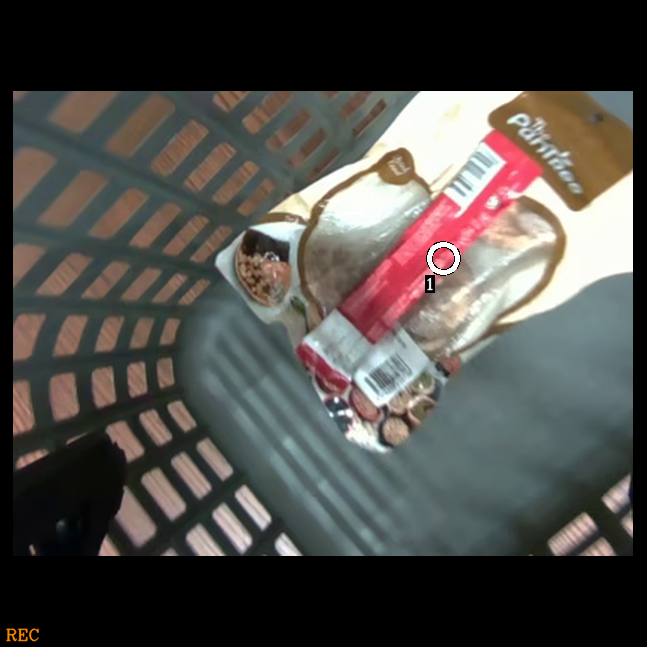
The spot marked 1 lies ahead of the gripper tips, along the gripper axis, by 162 mm.
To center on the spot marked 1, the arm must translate right.
